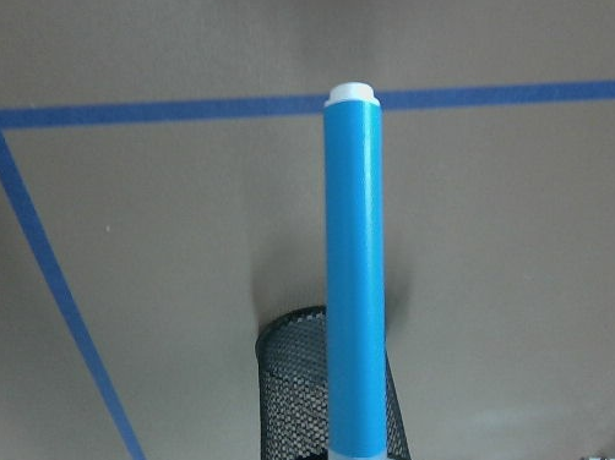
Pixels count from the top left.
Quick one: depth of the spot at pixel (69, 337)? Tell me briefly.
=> 0.334m.
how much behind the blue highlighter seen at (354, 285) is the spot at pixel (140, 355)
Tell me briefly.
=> About 0.214m further away.
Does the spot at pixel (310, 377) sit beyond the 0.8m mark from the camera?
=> No
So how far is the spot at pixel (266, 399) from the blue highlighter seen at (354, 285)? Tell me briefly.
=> Best guess: 0.214m.
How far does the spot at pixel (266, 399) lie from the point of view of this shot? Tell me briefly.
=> 0.330m.
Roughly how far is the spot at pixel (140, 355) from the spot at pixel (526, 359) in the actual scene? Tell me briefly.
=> Best guess: 0.261m.
